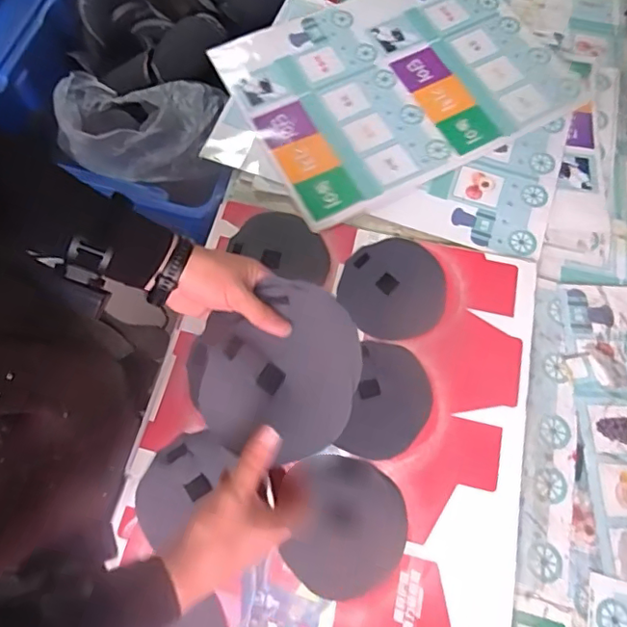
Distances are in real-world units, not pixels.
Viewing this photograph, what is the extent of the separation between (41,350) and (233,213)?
15.25 inches

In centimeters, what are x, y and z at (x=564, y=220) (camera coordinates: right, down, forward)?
(38.0, -14.4, 80.7)

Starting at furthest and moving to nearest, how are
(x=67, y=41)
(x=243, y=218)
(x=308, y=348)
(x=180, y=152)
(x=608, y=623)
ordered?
(x=67, y=41) > (x=180, y=152) > (x=243, y=218) > (x=608, y=623) > (x=308, y=348)

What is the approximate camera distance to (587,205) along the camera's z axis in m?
0.822

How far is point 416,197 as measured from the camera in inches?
31.99

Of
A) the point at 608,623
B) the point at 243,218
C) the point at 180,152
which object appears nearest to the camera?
the point at 608,623

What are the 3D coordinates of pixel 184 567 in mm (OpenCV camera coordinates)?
(-101, 196, 452)

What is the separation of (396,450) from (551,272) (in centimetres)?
34.3

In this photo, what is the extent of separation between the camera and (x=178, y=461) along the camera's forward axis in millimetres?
696

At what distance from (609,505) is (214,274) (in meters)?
0.559

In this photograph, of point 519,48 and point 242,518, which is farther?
point 519,48

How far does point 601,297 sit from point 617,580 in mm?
353

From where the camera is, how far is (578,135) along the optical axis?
85.8cm

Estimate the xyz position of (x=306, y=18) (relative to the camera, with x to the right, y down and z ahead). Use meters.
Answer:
(-0.012, -0.533, 0.923)

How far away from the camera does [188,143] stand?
34.97 inches

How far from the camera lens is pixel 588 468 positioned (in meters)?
0.705

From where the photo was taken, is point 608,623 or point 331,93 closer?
point 608,623

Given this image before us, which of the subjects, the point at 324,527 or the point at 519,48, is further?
the point at 519,48

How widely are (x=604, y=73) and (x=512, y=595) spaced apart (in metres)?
0.839

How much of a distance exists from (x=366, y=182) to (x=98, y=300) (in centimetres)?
45.7

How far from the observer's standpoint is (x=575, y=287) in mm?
776

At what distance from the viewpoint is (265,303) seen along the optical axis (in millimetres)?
553

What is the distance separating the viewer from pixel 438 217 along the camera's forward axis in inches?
31.55
